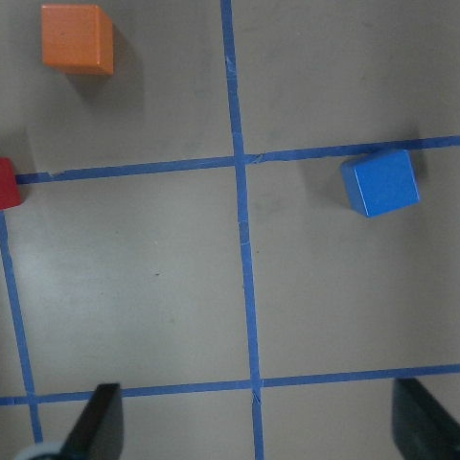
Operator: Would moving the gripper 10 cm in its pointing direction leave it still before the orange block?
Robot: Yep.
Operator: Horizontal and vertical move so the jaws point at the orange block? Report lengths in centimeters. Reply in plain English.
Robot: It needs 13.3 cm to the left and 20.2 cm up.
